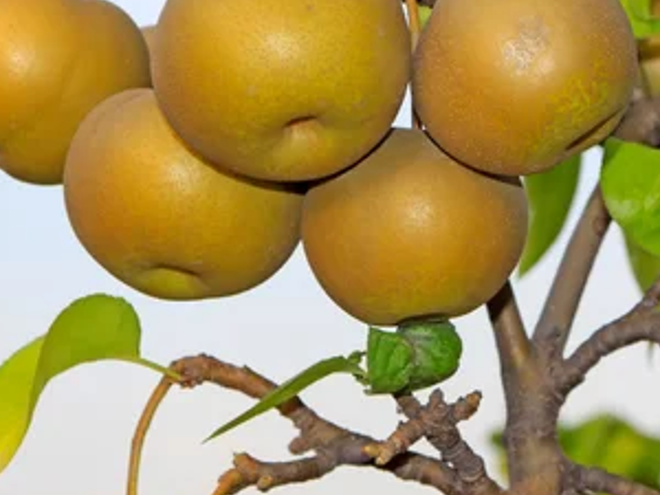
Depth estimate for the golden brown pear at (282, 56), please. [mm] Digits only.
762
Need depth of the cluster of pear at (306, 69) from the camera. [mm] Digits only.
763
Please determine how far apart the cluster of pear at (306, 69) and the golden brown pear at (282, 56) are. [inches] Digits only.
0.4
